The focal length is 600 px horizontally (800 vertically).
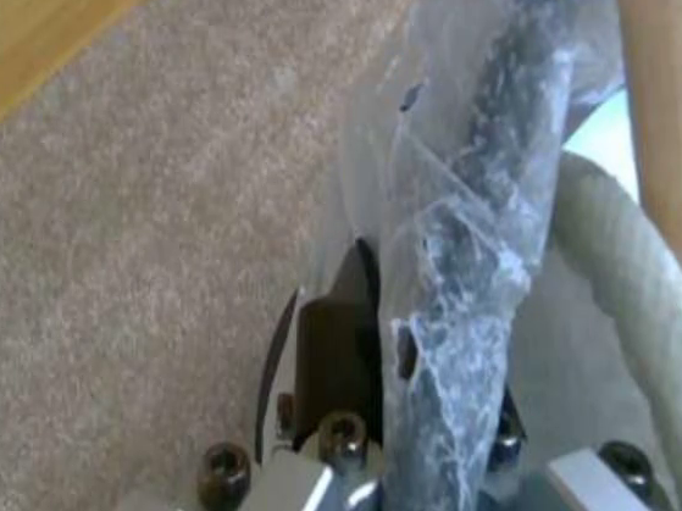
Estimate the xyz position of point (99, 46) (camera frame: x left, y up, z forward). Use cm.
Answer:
(17.8, 11.5, 43.8)

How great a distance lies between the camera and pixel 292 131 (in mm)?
448

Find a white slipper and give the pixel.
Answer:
(642,314)

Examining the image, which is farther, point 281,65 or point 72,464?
point 281,65

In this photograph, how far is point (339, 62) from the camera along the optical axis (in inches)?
18.79

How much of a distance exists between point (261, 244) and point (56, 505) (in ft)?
0.581

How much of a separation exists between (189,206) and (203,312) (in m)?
0.060

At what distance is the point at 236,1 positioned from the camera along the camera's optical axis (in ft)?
1.559

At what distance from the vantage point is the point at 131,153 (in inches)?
16.39

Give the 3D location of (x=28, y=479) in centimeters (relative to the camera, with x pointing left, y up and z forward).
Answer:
(18.2, -9.8, 33.5)

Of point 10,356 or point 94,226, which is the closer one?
point 10,356

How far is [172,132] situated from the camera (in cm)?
42.8

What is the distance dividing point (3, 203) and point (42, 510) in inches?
6.09

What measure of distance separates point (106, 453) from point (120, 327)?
6.0 centimetres

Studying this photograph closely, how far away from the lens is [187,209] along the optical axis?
0.411m

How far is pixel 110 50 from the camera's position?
439mm

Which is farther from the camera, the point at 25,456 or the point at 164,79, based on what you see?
the point at 164,79

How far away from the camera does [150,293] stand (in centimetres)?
38.6
